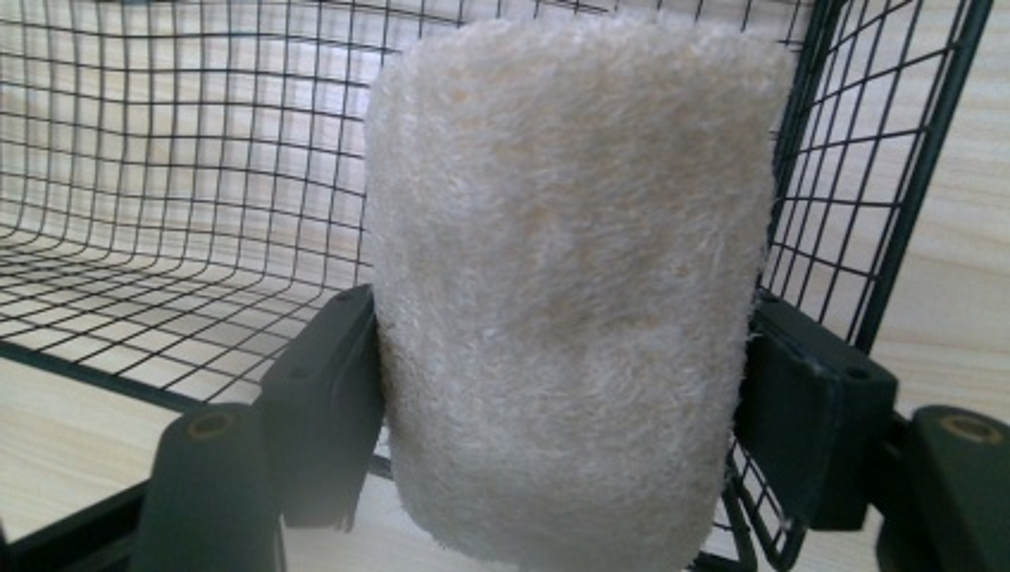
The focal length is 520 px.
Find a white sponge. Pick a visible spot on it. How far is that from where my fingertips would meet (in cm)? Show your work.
Where the fingertips would meet: pixel (545, 315), depth ~ 11.2 cm
White sponge: pixel (570, 158), depth ~ 5.9 cm
Forward = object depth - fingertip depth = 5.9 - 11.2 = -5.3 cm
Right of the fingertips ~ -0.1 cm
Down from the fingertips ~ -2.1 cm
Total distance = sqrt(forward**2 + right**2 + down**2) = sqrt((-5.3)**2 + (-0.1)**2 + (-2.1)**2) = 5.7 cm
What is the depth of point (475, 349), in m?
0.069
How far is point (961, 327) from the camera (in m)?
0.157
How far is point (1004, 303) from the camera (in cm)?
15.3
